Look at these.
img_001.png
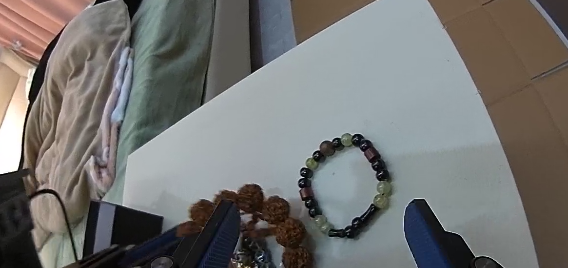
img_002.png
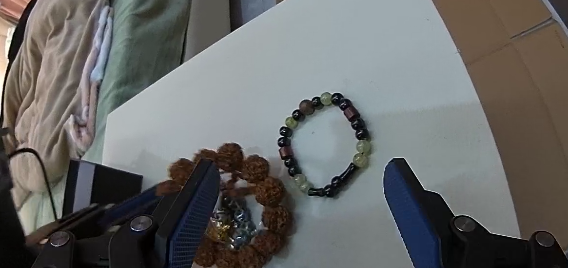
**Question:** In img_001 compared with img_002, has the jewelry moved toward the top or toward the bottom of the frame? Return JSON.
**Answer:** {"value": "toward the bottom"}

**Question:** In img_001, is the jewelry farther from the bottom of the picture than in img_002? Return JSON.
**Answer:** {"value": "no"}

